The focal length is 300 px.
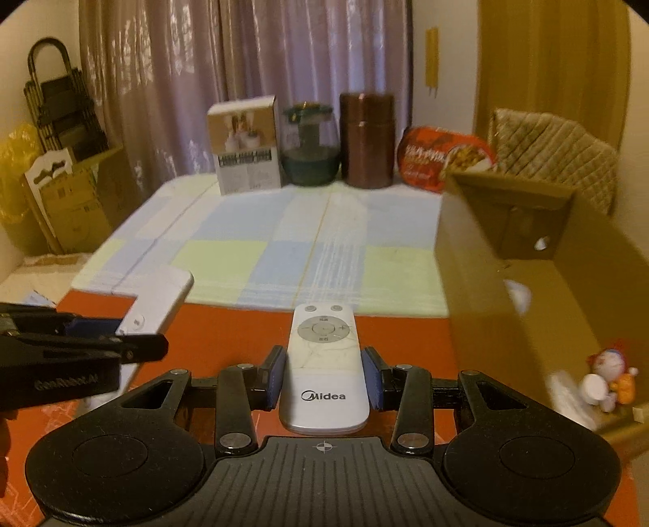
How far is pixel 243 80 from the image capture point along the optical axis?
1174mm

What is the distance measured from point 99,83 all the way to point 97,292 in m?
1.748

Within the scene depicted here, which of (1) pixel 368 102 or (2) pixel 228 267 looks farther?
(1) pixel 368 102

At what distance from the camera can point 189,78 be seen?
1.186 metres

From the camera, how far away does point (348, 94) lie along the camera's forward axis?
491 mm

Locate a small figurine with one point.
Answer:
(609,377)

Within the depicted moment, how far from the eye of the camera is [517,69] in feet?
1.458

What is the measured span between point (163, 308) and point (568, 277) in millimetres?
486

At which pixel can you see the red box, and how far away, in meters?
(424, 159), 0.542 meters

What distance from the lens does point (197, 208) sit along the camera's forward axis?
1.855ft

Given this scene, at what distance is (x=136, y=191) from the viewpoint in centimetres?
114.9

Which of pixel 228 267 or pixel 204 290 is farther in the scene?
pixel 228 267

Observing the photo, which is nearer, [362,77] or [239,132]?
[239,132]

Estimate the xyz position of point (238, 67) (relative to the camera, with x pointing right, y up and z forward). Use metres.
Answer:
(-0.391, 0.988, 1.116)

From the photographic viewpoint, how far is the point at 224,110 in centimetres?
49.1

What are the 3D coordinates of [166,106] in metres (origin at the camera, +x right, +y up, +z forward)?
(-0.844, 0.942, 1.281)

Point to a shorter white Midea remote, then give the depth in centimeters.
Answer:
(324,365), 13.4 centimeters

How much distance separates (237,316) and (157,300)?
0.530ft

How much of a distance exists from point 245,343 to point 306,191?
37.3 centimetres

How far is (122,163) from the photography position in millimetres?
1001

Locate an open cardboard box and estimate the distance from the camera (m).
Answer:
[527, 259], 0.383 m
